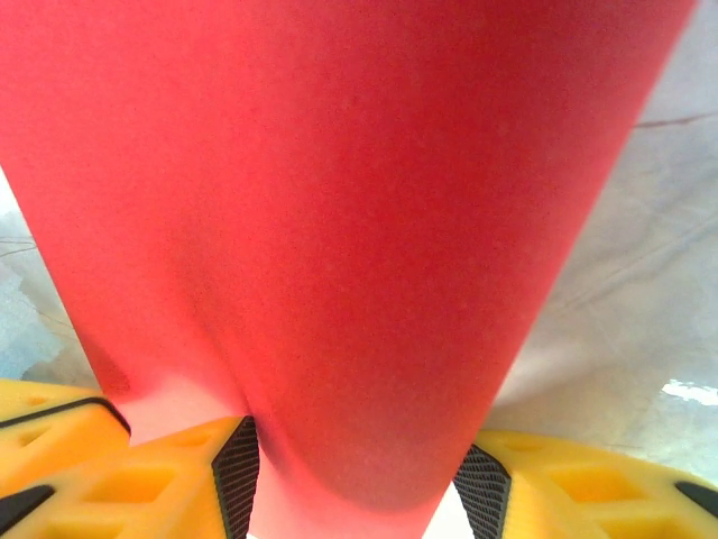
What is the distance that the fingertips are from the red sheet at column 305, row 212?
My estimate: 0.056 meters.
